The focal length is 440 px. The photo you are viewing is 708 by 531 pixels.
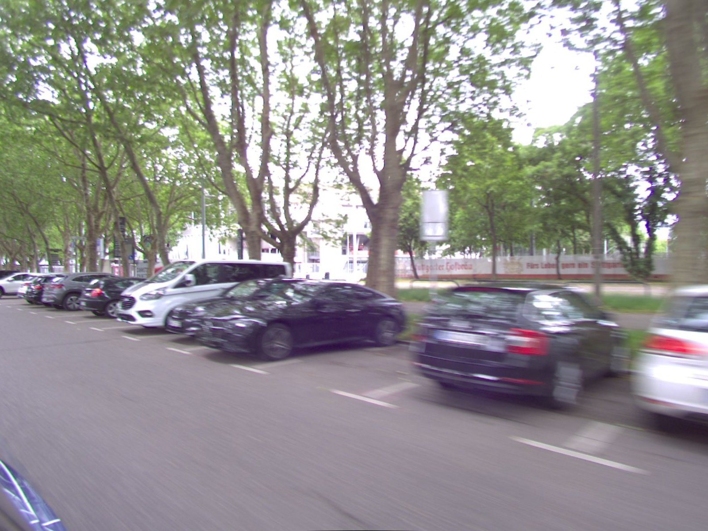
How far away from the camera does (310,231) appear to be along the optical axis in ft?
98.9

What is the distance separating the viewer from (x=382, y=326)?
951cm

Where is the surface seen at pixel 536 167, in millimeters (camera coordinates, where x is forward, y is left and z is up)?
(33061, -13854, 7201)

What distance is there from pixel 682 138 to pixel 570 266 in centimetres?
3234

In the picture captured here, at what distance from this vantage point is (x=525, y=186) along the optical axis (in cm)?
4115

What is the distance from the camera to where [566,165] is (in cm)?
3378

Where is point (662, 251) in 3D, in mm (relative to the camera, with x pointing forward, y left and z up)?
(33081, -23550, 1020)

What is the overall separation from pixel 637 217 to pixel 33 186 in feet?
158

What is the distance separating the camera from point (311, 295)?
33.7 ft

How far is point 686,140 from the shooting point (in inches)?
314

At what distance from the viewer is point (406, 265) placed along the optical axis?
50.1 m

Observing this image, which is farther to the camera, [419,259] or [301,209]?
[419,259]

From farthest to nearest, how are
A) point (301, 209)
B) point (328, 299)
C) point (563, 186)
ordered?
point (563, 186)
point (301, 209)
point (328, 299)

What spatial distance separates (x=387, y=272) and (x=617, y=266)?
30.3 m

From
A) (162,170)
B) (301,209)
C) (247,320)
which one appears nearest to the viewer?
(247,320)

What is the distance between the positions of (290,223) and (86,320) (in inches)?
601

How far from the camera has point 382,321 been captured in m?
9.55

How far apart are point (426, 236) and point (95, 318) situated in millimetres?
11346

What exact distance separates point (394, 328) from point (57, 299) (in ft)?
50.6

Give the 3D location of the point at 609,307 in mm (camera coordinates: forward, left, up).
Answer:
(6487, -3801, -609)

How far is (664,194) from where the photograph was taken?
31.6 m

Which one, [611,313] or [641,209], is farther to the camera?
[641,209]
